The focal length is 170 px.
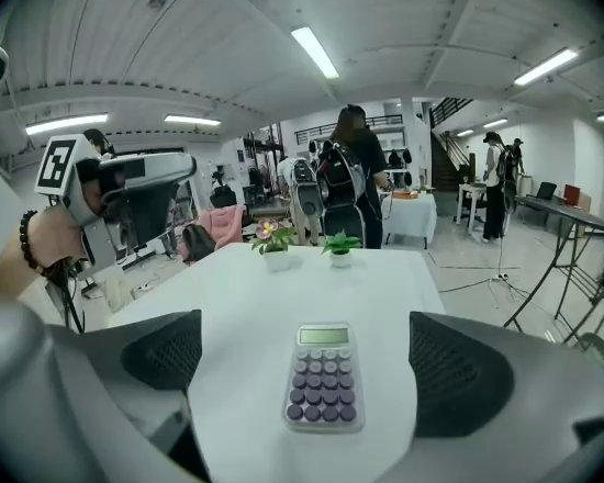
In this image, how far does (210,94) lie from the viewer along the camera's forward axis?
2.197 m

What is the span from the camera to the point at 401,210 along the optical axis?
196.2cm

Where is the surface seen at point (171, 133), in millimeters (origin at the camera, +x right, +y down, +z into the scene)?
(-3523, -2905, 3284)

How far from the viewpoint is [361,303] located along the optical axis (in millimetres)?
326

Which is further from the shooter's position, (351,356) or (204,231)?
(204,231)

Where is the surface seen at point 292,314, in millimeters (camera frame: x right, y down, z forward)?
(-19, 150, 326)

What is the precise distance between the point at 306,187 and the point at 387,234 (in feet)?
4.401

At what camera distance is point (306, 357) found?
0.218 meters

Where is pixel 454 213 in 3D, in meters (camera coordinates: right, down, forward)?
(3.695, -0.653, 3.173)

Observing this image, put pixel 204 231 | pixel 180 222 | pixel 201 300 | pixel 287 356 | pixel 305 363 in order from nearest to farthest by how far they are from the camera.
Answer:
pixel 305 363 < pixel 287 356 < pixel 201 300 < pixel 204 231 < pixel 180 222

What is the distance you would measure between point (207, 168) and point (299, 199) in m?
3.715

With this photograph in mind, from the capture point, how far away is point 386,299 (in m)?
0.324

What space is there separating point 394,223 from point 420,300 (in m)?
2.115

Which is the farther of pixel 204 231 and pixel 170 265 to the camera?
pixel 170 265

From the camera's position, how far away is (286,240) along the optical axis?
0.450m

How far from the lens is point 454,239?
6.829ft

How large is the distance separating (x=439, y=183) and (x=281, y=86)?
603.1 cm

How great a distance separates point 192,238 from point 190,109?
3.002m

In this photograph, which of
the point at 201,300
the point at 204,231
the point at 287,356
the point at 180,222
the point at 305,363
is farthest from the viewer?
the point at 180,222

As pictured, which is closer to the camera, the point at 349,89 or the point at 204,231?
the point at 204,231

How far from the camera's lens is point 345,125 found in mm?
1014

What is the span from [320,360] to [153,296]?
1.767 ft

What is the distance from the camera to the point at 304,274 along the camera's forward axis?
18.12 inches
